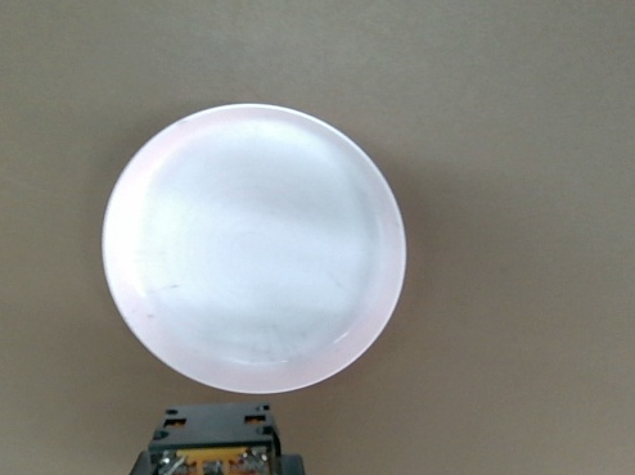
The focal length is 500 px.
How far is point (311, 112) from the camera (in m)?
0.286
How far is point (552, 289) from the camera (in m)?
0.311
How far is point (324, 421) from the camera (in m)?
0.367
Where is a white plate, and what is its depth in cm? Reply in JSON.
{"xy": [255, 230], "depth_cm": 31.3}
